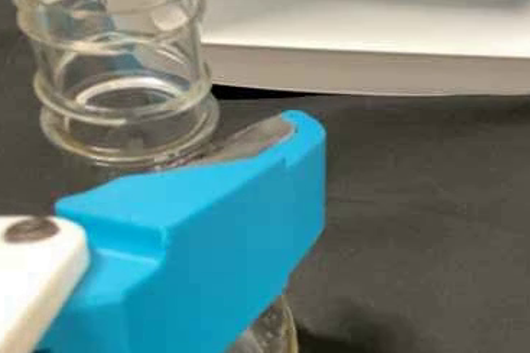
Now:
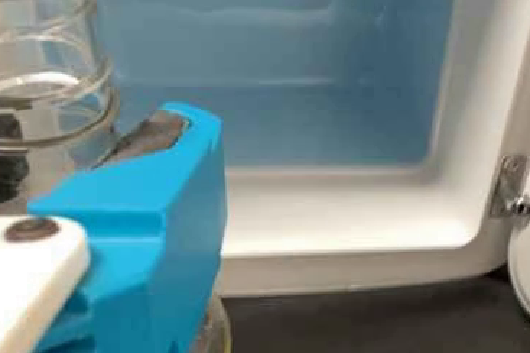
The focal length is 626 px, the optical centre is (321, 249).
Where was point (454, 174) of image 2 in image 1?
out of view
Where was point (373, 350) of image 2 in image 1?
[456, 144]
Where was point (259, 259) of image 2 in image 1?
[356, 57]
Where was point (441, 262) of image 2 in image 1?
[525, 74]
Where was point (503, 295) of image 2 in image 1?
out of view
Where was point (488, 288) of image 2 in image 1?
out of view
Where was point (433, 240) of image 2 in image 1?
[521, 52]
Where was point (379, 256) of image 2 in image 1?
[467, 63]
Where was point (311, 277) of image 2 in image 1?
[402, 80]
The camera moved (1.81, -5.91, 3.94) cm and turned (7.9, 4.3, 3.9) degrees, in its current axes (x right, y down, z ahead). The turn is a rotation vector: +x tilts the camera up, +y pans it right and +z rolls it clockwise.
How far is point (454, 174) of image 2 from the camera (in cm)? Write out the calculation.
In image 1: out of view, so can't triangulate
Depth ≈ 33.6 cm
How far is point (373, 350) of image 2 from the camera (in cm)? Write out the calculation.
In image 1: (456, 144)
Lens distortion: small
With the camera's turn undone = (456, 144) rotated by (-7.9, -4.3, -3.9) degrees = (402, 225)
Disparity in y = 225 − 350 = -125 px
Pixels from centre = 225 − 249 = -24 px
Depth = (focal length × move down − pixels from centre × move ahead) ÷ disparity = (626 × (-5.91) − (-24) × 3.94) ÷ (-125) = (-3699.66 − (-94.56)) ÷ (-125) = -3605.1 ÷ (-125) = 28.8 cm
